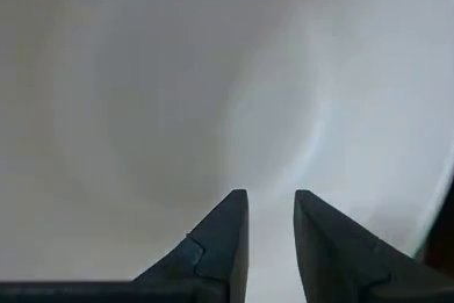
If someone blew on the white bowl near (121, 73) from the side facing the middle of the photo, which way would it drift in the image, right or left?
Answer:
left
Would you be wrong to say the white bowl near (121, 73) is in neither the centre nor the right of the picture?
Answer:
no
